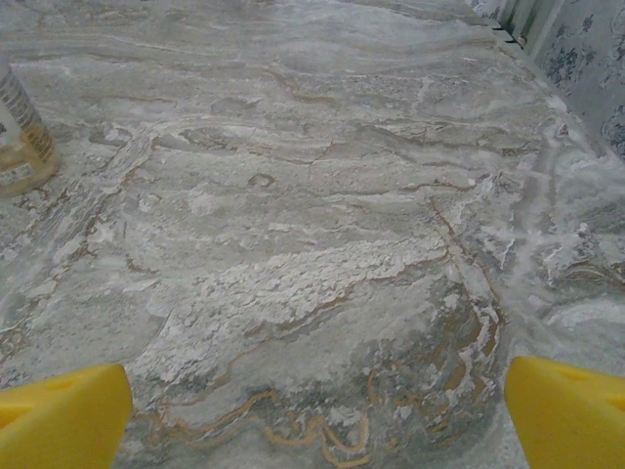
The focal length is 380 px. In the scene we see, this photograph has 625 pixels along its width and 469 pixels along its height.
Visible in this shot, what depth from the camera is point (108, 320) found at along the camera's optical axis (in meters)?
0.162

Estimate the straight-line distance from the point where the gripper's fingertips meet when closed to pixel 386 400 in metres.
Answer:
0.067

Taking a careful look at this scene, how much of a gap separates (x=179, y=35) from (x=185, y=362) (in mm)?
290

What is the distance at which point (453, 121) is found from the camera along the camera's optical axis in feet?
0.869

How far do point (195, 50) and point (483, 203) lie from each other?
255 millimetres

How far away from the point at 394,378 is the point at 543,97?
0.847 feet

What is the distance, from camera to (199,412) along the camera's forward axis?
0.141 metres

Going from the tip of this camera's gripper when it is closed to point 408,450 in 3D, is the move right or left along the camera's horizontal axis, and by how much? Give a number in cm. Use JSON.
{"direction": "right", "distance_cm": 3.3}

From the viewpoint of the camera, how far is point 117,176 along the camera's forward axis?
8.55 inches

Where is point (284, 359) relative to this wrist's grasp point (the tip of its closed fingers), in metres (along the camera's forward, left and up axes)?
(0.062, 0.013, -0.015)

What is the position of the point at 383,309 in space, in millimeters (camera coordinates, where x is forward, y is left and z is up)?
(172, -31, -33)

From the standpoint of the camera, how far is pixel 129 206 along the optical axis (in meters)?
0.203

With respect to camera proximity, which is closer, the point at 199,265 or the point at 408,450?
the point at 408,450

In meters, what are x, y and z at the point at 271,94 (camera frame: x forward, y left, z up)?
(0.276, 0.030, 0.102)

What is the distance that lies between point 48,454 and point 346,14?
40.2 centimetres

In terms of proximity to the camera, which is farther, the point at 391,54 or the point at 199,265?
the point at 391,54

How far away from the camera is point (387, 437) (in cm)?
13.9

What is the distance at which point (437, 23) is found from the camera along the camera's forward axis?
36.6 cm

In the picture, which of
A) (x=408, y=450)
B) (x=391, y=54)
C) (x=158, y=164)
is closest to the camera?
(x=408, y=450)

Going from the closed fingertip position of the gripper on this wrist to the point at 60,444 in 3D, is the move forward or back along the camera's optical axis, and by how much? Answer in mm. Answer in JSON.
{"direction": "back", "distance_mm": 23}

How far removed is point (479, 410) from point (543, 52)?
16.05 inches

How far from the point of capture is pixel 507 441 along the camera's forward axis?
0.457 ft

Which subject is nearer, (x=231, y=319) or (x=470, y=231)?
(x=231, y=319)

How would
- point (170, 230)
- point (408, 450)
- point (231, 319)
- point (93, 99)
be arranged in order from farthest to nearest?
point (93, 99), point (170, 230), point (231, 319), point (408, 450)

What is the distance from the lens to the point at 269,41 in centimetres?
32.6

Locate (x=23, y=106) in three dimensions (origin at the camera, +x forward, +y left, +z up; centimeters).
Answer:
(19.0, 14.6, 6.4)

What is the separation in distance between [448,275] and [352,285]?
0.158ft
